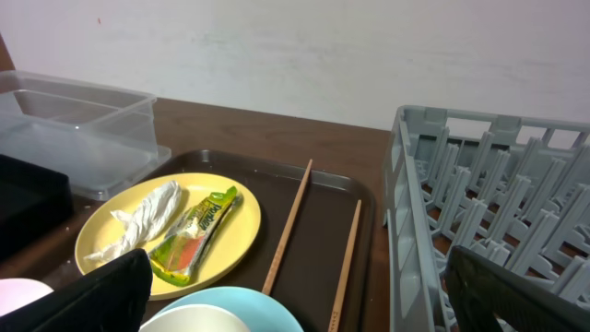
- L/R offset to the wrapper located at (193, 234) from the tips?
(A) right 4 in
(B) left 4 in
- (B) left 4 in
- How far away along the pointing direction is the wrapper located at (193, 234) from the gripper fingertips?
(A) 4 in
(B) 7 in
(C) 15 in
- (B) 7 in
